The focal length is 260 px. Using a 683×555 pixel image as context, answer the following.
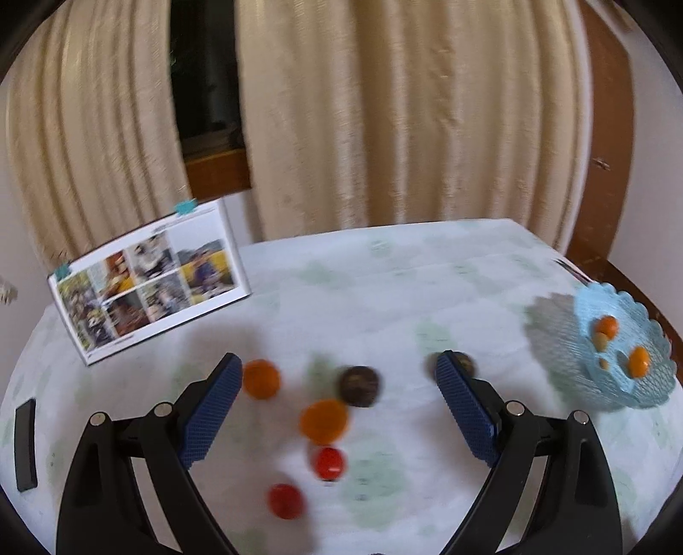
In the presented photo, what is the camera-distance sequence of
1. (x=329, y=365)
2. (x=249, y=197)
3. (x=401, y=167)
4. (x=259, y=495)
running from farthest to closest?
(x=249, y=197), (x=401, y=167), (x=329, y=365), (x=259, y=495)

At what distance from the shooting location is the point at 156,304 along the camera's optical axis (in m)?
0.290

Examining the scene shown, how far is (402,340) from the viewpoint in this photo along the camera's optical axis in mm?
281

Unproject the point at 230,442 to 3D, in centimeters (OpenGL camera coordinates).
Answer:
(-9.6, -14.4, -18.8)

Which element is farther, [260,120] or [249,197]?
[249,197]

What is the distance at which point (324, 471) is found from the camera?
155 millimetres

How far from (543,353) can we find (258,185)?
60.5 centimetres

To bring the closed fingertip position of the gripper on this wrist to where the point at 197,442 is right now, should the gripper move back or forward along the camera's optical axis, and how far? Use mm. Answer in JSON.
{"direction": "back", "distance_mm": 67}

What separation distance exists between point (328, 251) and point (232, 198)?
0.394 metres

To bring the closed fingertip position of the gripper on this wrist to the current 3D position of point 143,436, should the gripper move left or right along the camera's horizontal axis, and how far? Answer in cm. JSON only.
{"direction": "left", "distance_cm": 5.6}

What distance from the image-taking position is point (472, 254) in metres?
0.411

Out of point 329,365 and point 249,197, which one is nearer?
point 329,365

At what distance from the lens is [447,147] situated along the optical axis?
570 mm

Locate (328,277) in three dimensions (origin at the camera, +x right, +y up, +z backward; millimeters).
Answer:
(-15, 6, -381)

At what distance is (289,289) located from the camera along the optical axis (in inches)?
14.39

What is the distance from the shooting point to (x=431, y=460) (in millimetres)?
168

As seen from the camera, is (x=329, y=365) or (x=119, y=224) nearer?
(x=329, y=365)

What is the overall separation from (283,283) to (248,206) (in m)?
0.405

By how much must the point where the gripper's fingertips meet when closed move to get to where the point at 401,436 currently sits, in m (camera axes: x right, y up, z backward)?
(0.053, -0.097, -0.060)

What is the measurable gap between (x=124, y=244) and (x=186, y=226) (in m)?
0.092

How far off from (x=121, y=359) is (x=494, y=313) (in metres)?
0.508

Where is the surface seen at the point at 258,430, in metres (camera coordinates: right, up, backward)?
(-0.072, -0.133, -0.200)

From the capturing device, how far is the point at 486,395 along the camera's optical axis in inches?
2.92

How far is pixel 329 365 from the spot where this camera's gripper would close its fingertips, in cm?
13.9

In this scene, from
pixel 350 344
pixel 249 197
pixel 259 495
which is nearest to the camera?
pixel 259 495

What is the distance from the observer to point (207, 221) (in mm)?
307

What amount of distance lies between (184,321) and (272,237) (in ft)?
1.250
